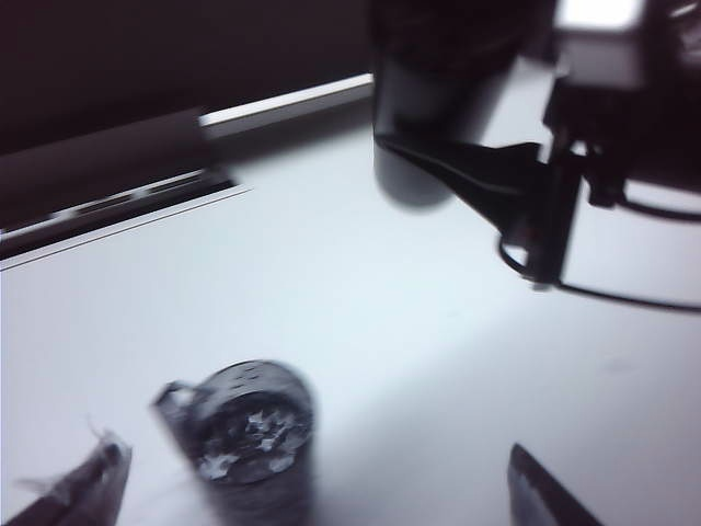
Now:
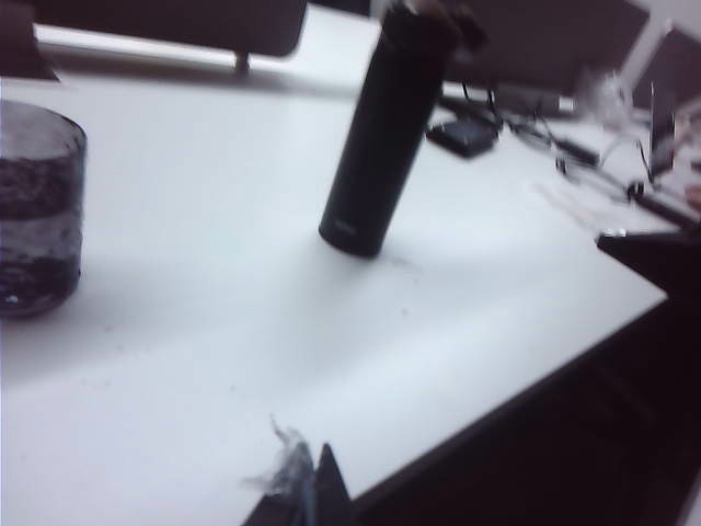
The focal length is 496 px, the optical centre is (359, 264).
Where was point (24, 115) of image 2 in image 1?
[256, 368]
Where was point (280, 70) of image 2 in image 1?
hidden
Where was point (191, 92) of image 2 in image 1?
[347, 146]
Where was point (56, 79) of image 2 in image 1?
[231, 179]
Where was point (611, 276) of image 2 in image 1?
out of view
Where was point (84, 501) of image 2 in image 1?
out of view
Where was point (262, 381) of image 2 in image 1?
out of view
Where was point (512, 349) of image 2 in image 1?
out of view
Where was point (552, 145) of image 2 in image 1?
out of view
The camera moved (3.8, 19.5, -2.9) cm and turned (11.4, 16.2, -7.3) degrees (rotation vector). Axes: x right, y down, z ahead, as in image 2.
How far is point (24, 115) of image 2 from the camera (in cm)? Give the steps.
Same point in image 1: (256, 368)
Lens distortion: small
Without the rotation = (256, 368) rotated by (-11.4, -16.2, 7.3) degrees = (60, 470)
Shift in y = 470 - 115 = 355 px
Pixels from centre = 470 - 264 = 206 px
Depth = (focal length * move down - pixels from centre * move ahead) / shift = (496 * 19.5 - 206 * (-2.9)) / 355 = (9672 - (-597.4)) / 355 = 10269.4 / 355 = 28.9 cm
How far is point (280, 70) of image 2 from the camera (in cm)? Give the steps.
Same point in image 1: hidden, so can't triangulate
Estimated depth ≈ 91.3 cm
